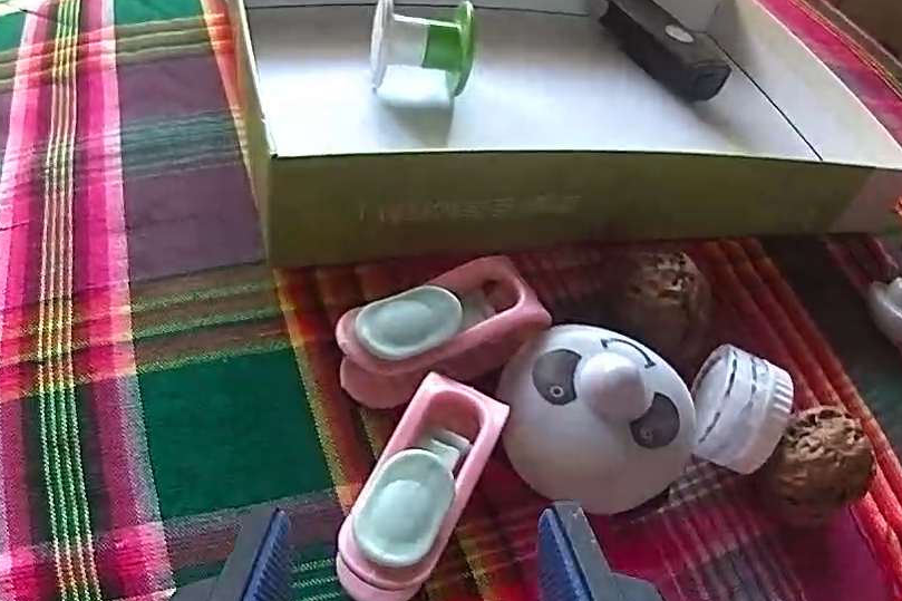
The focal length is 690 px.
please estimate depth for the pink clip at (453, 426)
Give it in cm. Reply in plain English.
From the viewpoint of this photo, the pink clip at (453, 426) is 13.0 cm away.

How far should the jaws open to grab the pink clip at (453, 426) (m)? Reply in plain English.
The pink clip at (453, 426) measures 0.017 m across.

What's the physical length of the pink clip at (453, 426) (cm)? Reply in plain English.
Physically, the pink clip at (453, 426) is about 4.5 cm in length.

